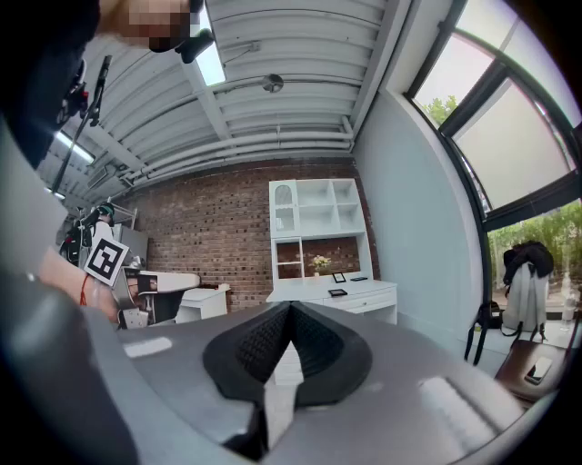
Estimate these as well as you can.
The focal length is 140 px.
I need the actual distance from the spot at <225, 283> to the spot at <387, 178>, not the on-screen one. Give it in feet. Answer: 7.2
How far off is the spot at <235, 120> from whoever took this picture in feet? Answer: 5.0
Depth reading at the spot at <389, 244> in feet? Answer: 4.4
